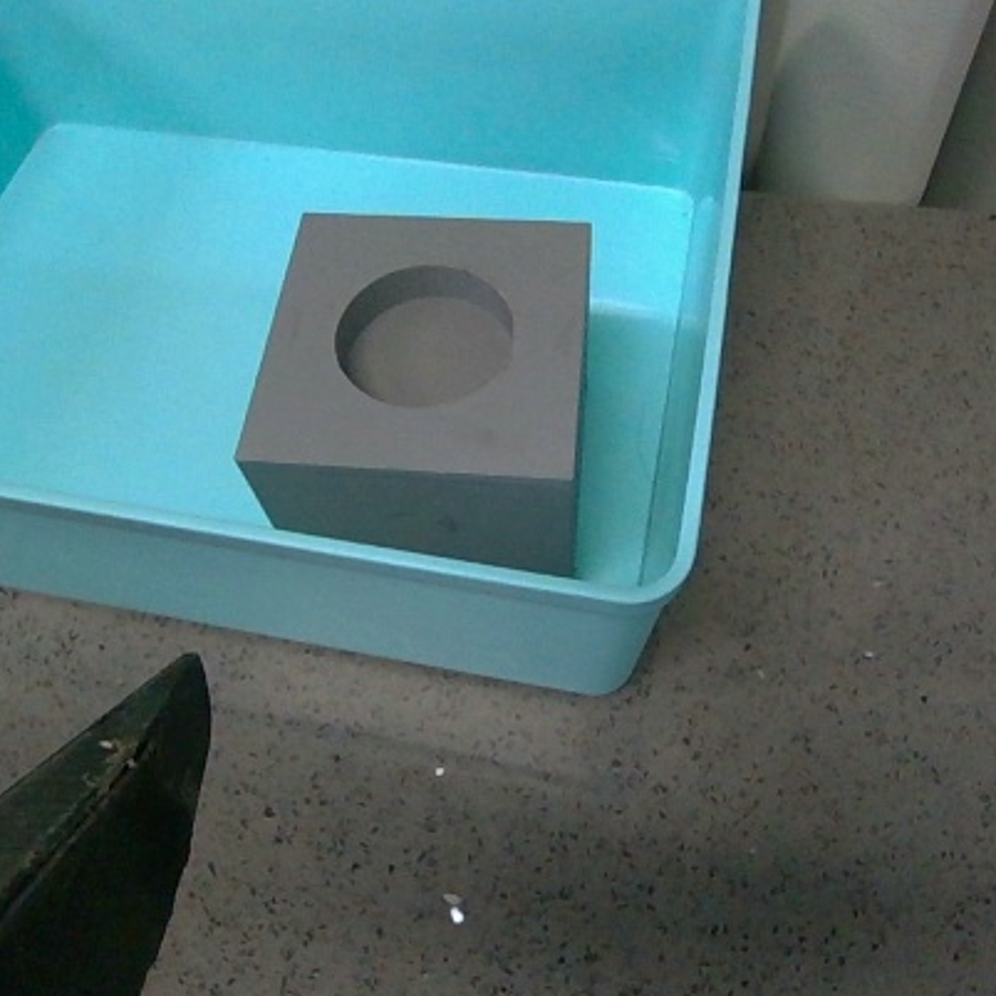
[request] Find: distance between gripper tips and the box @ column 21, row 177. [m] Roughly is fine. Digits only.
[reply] 0.43
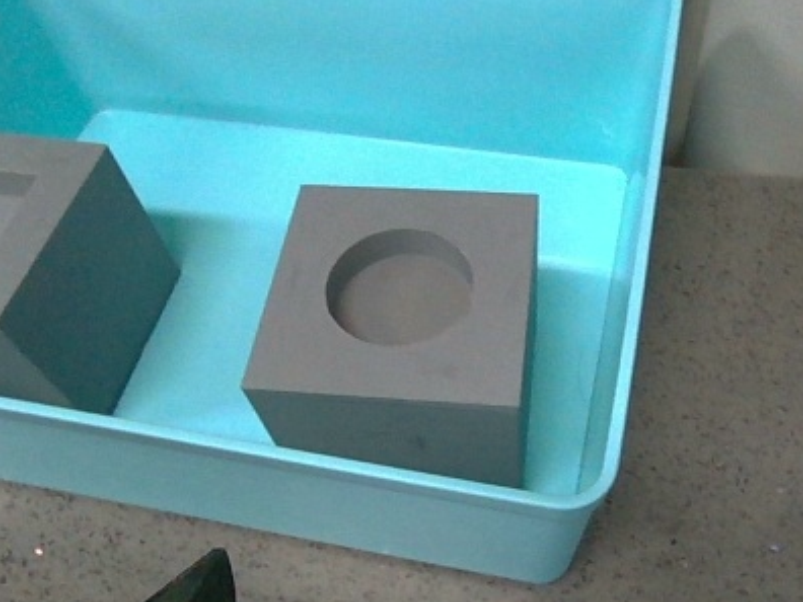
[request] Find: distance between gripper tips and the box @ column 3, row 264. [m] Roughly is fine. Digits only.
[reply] 0.27
